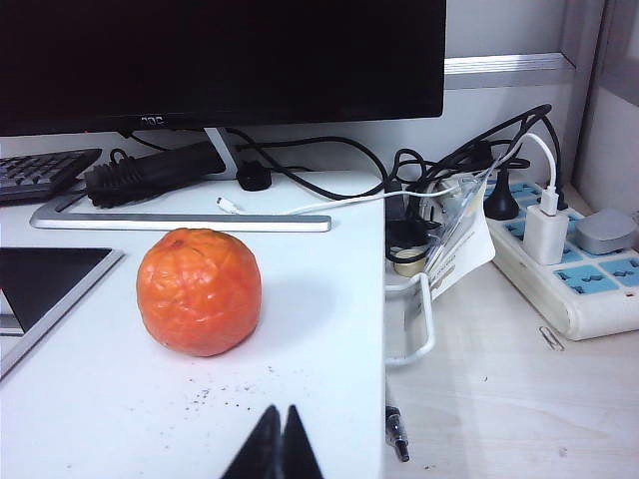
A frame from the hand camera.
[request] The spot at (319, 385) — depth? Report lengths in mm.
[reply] roughly 250 mm
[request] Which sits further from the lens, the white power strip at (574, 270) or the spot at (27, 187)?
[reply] the spot at (27, 187)
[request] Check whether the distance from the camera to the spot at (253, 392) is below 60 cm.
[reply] yes
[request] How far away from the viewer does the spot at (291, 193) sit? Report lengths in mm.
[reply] roughly 491 mm
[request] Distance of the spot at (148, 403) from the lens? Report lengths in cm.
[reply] roughly 24.8 cm
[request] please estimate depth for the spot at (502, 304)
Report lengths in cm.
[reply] roughly 39.0 cm
